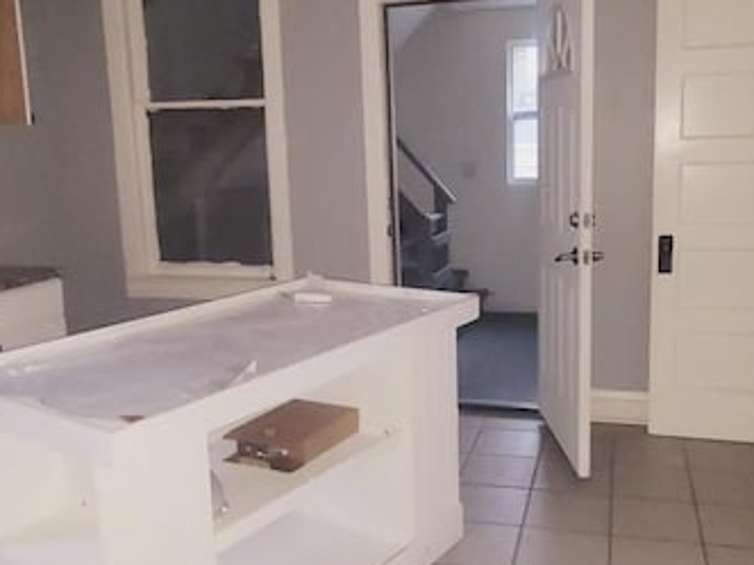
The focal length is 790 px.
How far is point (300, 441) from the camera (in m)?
2.090
